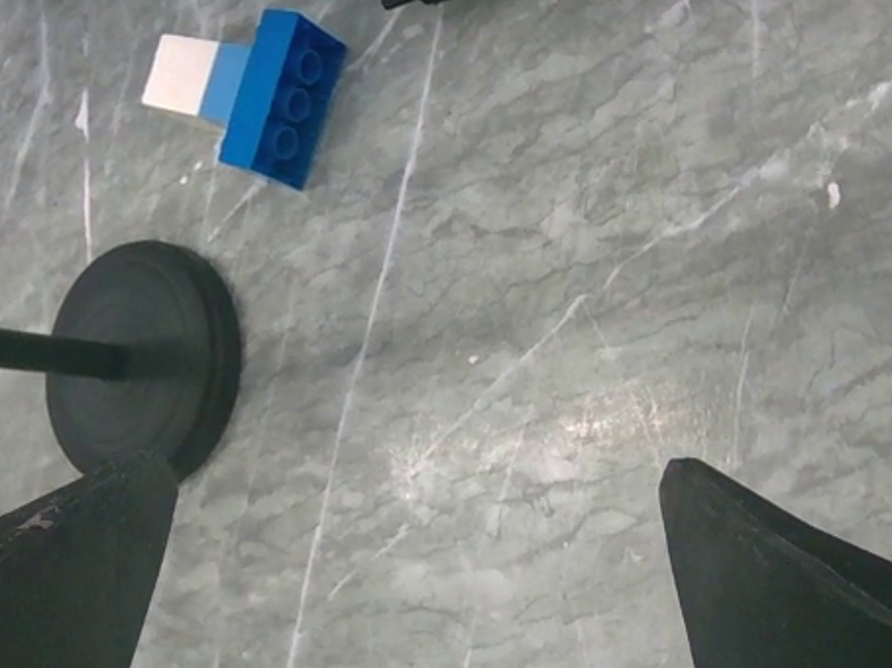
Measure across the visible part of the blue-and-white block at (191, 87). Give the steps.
Physical size ~ 3.3 cm
Edge pixels: (184, 115), (205, 40)
Apparent size = sqrt((205 - 184)**2 + (115 - 40)**2) = 78 px
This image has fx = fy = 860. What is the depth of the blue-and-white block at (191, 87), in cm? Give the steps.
Distance = focal length * physical size / apparent size = 860 * 3.3 / 78 = 36.4 cm
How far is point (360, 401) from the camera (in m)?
0.334
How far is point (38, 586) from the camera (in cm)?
10.1
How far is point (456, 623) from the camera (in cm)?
30.2
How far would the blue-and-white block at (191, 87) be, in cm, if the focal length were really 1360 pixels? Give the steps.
Distance = focal length * physical size / apparent size = 1360 * 3.3 / 78 = 57.5 cm
